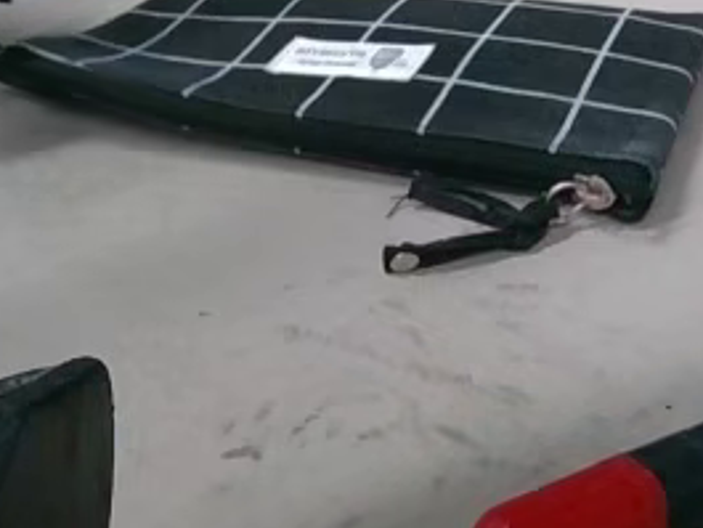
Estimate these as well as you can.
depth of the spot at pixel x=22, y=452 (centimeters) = 7.5
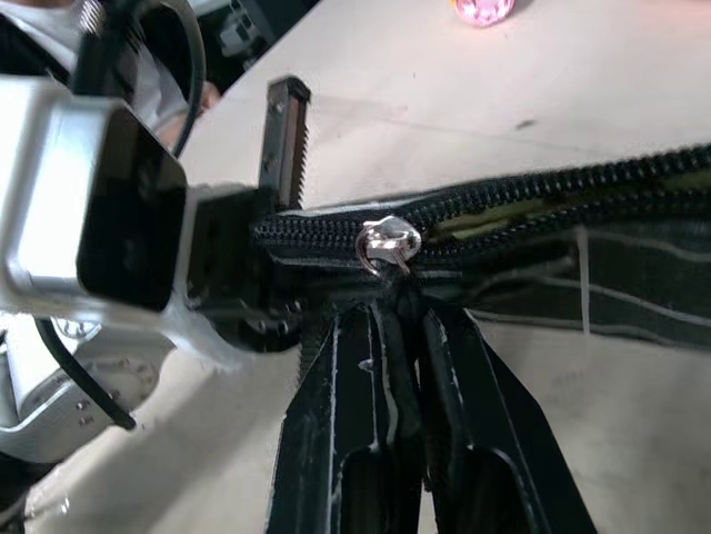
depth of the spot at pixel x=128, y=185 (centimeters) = 10.1
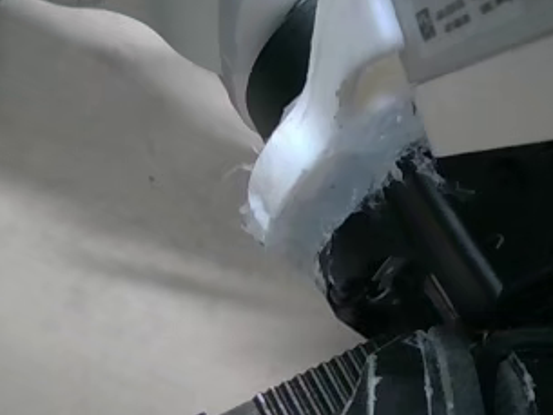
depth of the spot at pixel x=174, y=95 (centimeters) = 25.1
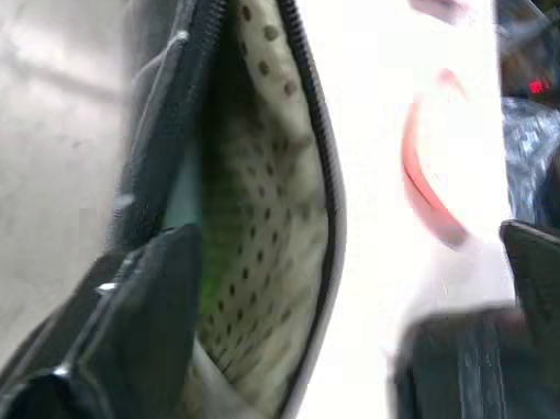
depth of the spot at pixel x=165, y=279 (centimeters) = 7.8
